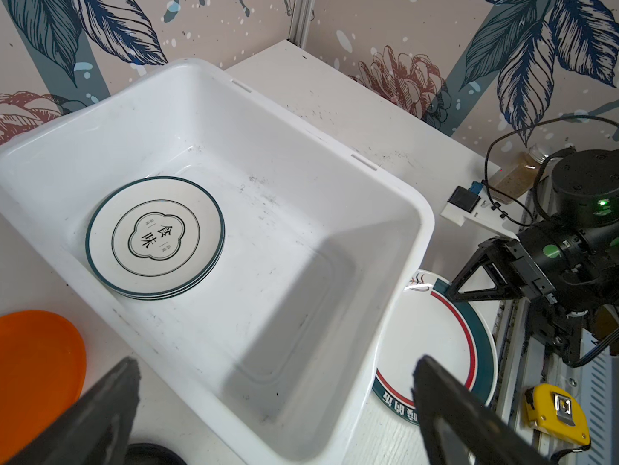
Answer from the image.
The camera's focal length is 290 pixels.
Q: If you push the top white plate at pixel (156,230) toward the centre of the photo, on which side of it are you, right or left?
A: left
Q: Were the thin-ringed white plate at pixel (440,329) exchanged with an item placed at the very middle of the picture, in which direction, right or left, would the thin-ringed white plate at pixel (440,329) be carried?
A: left
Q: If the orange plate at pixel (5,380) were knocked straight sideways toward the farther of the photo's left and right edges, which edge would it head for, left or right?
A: right
